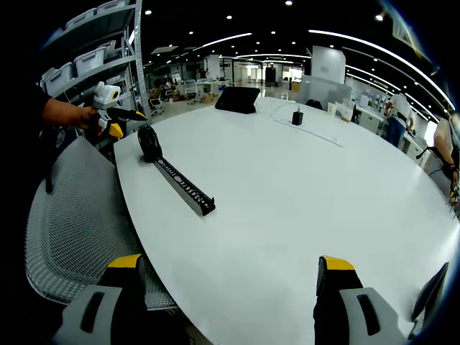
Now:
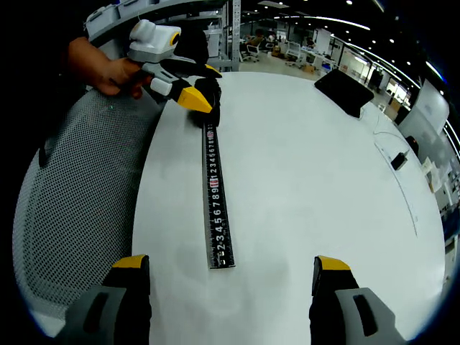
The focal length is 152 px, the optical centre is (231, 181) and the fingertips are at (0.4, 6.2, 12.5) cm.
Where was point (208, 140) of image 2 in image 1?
[162, 165]
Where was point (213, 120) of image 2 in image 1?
[158, 153]
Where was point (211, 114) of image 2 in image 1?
[156, 150]
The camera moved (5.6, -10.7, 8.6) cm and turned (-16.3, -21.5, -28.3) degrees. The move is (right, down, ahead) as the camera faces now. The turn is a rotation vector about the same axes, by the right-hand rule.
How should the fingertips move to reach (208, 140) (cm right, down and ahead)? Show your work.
Match in image 1: (162, 165)
Lens distortion: too large to triangulate
Depth ≈ 23.8 cm
Right of the camera ≈ -3.8 cm
Down from the camera ≈ -6.7 cm
From the fingertips = (right, down, depth) - fingertips = (-3.8, -6.7, 23.8) - (0.4, 6.2, 12.5) = (-4.2, -12.9, 11.3) cm
Would the fingertips close on that exact spot? no
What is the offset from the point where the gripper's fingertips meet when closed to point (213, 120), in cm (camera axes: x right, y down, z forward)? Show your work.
Match in image 1: (158, 153)
Lens distortion: too large to triangulate
Depth ≈ 25.8 cm
Right of the camera ≈ -3.3 cm
Down from the camera ≈ -11.1 cm
From the fingertips = (right, down, depth) - fingertips = (-3.3, -11.1, 25.8) - (0.4, 6.2, 12.5) = (-3.7, -17.3, 13.3) cm
Would the fingertips close on that exact spot? no
